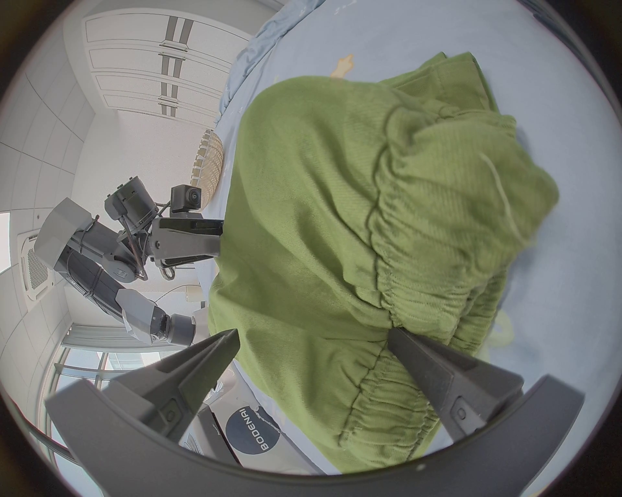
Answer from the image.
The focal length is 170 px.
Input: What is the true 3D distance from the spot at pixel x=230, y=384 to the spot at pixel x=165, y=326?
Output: Best guess: 9.9 in.
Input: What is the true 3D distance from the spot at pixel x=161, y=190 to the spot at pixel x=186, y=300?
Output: Best guess: 86.6 in.
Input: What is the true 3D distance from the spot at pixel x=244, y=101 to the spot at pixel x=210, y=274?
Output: Best guess: 20.3 in.
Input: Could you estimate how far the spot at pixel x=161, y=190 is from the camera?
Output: I'd estimate 77.8 in.
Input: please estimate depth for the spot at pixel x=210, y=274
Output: About 15.6 in from the camera.
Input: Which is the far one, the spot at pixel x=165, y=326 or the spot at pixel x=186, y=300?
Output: The more distant is the spot at pixel x=186, y=300.
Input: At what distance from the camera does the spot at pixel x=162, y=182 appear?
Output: That's 76.7 in.
